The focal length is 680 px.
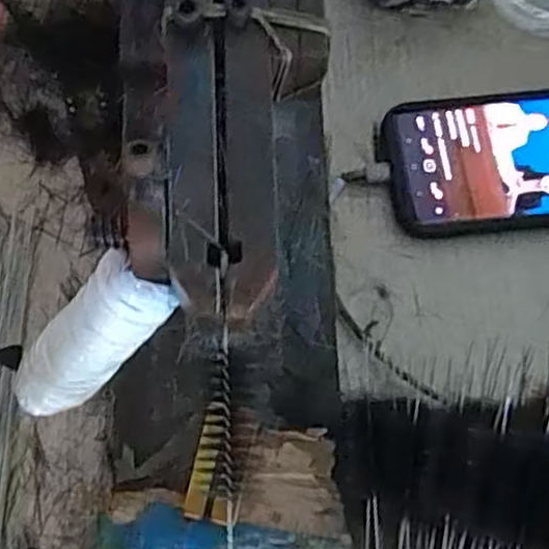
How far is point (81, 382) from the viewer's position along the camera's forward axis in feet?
0.820

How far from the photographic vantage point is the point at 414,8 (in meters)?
0.426

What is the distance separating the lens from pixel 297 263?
12.72 inches

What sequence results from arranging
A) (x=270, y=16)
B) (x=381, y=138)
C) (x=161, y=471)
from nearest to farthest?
(x=270, y=16)
(x=161, y=471)
(x=381, y=138)

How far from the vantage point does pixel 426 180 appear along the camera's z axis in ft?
1.258

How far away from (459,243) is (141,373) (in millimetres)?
188

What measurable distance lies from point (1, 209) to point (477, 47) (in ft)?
0.937

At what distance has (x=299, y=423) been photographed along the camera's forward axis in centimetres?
29.8

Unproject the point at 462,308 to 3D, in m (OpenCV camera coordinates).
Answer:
(0.096, 0.019, 0.364)

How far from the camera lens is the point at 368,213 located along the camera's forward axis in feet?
1.263

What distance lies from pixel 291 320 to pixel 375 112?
153 mm

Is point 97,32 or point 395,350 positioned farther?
point 97,32

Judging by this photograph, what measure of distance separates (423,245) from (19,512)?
0.822ft

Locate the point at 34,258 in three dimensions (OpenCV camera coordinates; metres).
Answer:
(-0.129, -0.008, 0.361)

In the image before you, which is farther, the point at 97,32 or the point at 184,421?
the point at 97,32

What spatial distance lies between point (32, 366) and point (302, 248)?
0.136m

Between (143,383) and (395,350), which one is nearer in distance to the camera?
(143,383)

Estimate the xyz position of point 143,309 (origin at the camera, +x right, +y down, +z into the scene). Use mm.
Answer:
(-43, 12, 223)

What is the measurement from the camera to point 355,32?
1.386ft

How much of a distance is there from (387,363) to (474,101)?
158mm

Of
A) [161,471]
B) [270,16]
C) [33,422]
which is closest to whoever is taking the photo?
[270,16]

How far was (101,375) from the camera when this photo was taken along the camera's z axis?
0.248 metres

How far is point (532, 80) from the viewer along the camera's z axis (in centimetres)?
41.1
